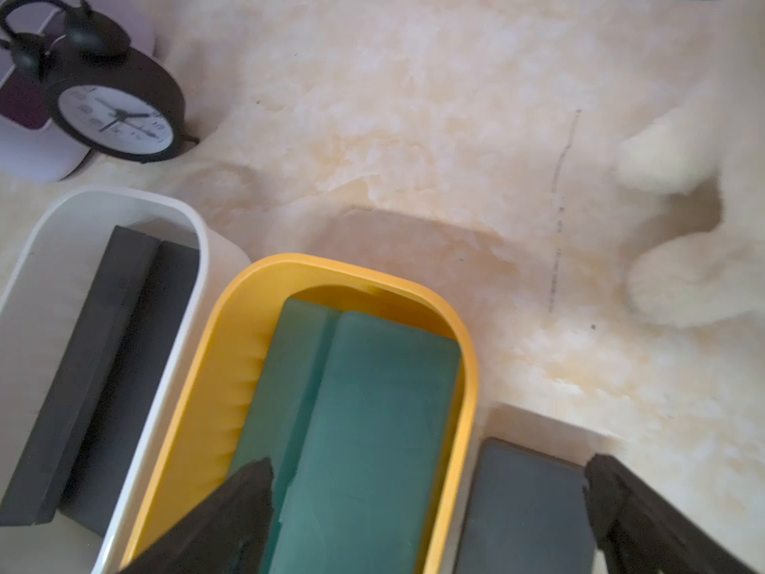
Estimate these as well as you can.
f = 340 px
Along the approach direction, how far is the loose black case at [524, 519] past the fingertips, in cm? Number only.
5

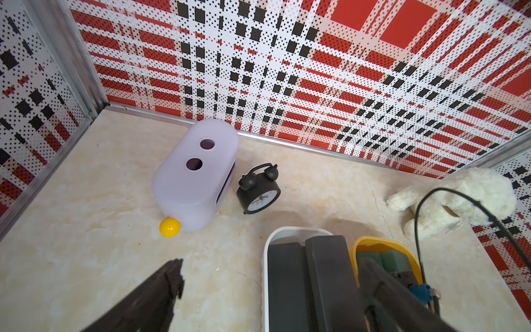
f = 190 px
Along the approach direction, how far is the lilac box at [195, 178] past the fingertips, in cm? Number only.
20

